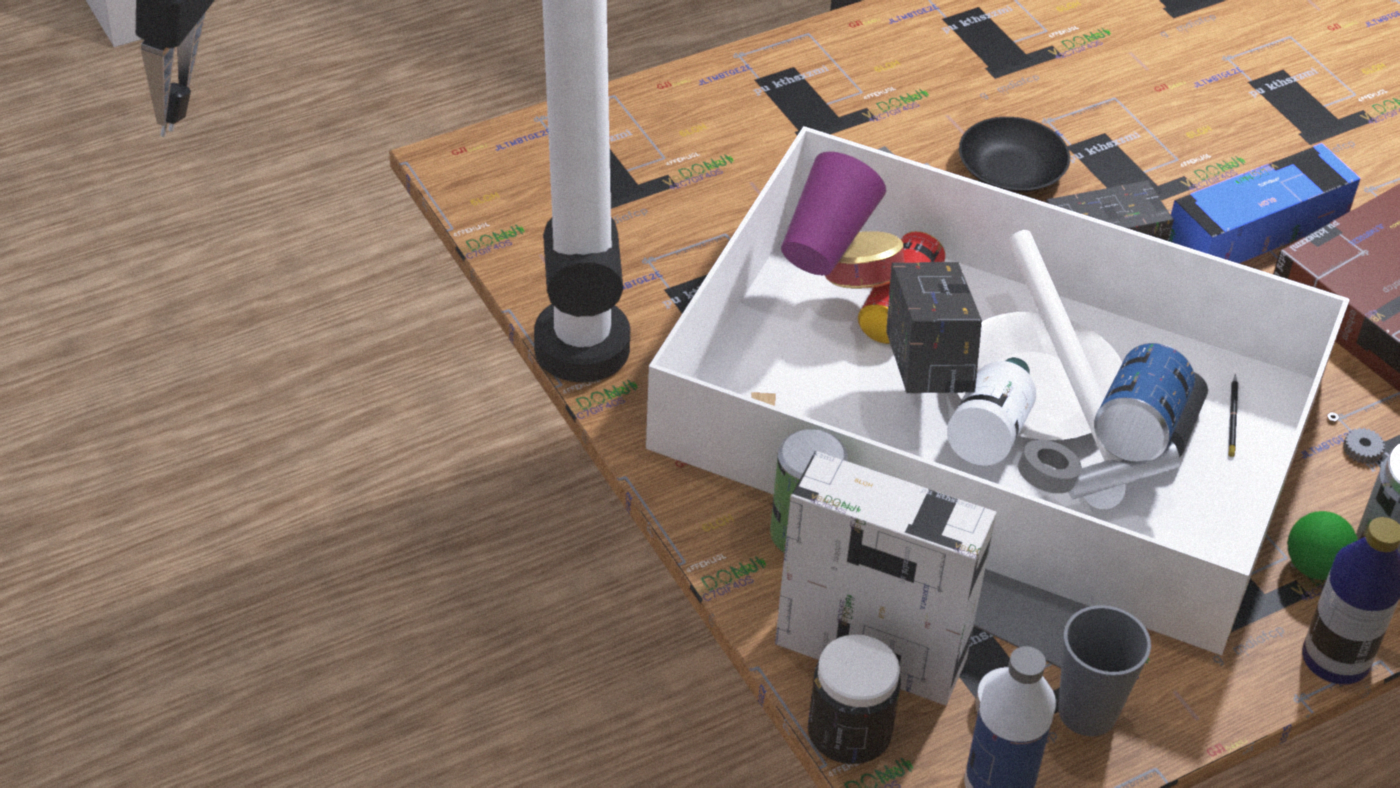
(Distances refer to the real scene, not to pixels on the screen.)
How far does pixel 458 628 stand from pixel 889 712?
1226mm

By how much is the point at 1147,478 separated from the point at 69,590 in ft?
5.154

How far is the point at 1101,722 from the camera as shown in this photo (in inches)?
84.95

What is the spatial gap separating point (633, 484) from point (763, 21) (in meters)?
1.956

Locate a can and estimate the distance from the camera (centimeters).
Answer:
[867,261], 245.2 centimeters

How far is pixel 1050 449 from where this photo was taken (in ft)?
7.556

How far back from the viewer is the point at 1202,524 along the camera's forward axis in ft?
7.726

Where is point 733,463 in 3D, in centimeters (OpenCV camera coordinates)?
(3.3, 6.9, 235.6)

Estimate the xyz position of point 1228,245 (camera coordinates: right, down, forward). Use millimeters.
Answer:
(575, -162, 2585)

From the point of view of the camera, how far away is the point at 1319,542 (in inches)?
89.44

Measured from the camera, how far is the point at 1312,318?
244.7 cm

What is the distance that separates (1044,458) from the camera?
2.309 metres

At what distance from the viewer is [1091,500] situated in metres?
2.344

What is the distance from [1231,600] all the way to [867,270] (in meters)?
0.521

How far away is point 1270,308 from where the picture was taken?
2.461 meters

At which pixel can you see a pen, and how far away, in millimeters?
(1233, 417), 2447 millimeters

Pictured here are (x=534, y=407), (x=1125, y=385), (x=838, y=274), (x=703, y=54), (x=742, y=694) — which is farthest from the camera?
(x=534, y=407)

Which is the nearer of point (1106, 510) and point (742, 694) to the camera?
point (1106, 510)

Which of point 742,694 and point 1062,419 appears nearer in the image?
point 1062,419
